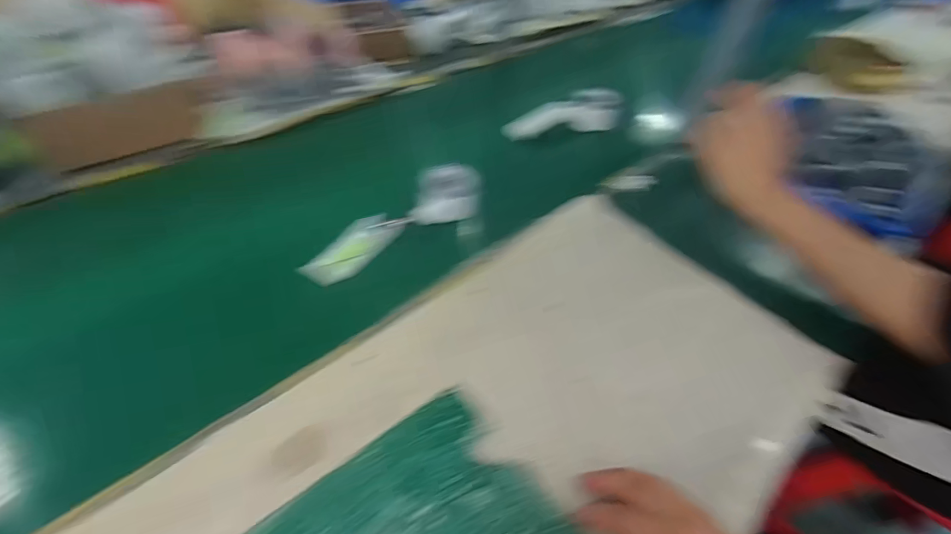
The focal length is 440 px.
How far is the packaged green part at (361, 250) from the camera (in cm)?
51.5
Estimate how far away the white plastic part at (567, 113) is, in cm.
73.9
